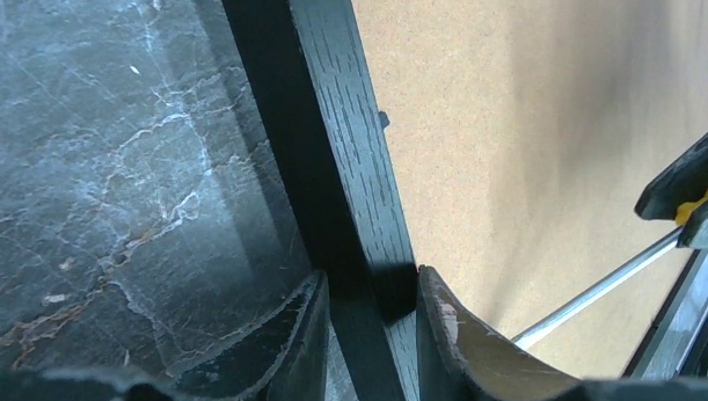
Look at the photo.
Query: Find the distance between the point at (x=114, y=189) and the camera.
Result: 4.4 inches
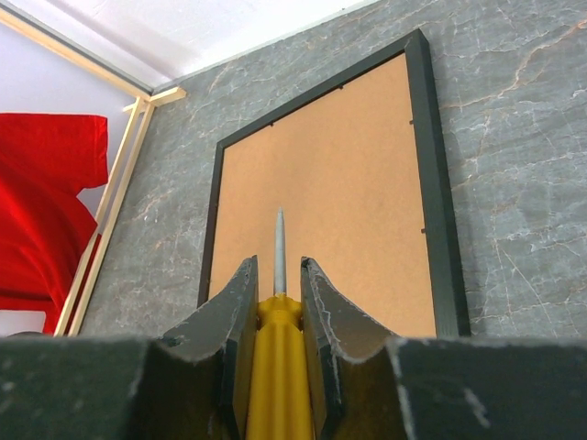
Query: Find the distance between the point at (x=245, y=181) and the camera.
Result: 22.0 inches
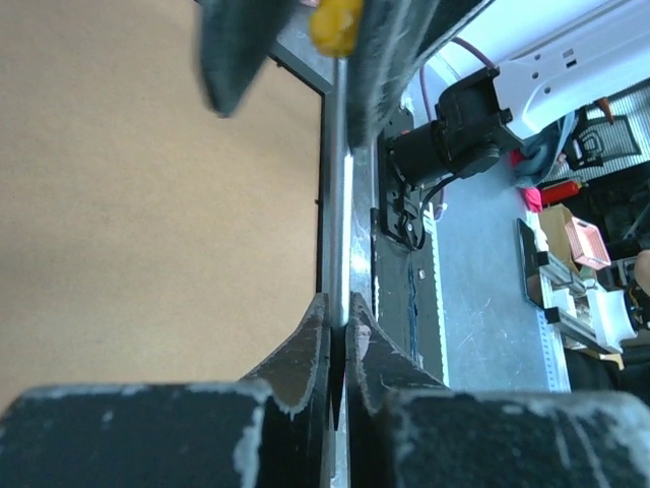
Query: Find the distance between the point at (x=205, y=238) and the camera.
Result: 11.2 inches
